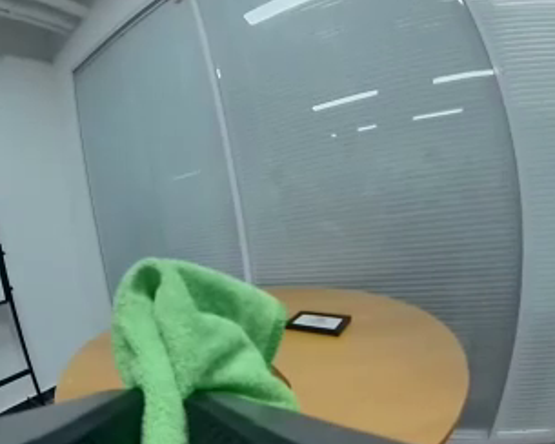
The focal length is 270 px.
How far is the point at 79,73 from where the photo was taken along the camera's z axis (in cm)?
151.6

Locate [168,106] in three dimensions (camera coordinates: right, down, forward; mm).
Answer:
(-527, -619, 1311)

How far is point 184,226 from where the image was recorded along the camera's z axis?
1327 millimetres

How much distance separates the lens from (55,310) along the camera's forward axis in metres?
1.296

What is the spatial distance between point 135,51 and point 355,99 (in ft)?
4.069

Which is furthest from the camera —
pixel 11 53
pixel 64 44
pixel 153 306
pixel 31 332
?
pixel 64 44

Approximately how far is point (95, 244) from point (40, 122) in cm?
102.6

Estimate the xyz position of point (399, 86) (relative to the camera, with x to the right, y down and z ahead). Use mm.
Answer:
(466, -488, 1011)

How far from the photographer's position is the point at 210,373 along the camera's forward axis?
0.097 meters

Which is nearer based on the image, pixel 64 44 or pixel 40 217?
pixel 40 217

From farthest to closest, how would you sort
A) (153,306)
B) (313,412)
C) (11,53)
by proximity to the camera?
(11,53) > (313,412) > (153,306)

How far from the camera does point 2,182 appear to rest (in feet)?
3.707

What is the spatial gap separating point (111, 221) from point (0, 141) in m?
0.963

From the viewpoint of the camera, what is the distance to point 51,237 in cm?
137.9

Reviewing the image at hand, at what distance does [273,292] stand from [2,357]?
152.7 centimetres

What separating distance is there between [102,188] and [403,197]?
5.320ft

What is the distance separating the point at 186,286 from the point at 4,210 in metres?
1.869

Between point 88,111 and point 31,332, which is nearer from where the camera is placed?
point 31,332

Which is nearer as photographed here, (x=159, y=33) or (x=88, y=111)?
(x=159, y=33)

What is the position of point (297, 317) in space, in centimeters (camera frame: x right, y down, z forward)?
(6.6, 26.9, 78.5)

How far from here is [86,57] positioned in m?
1.450

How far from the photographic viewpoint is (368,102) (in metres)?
1.049

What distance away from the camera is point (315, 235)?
3.773ft
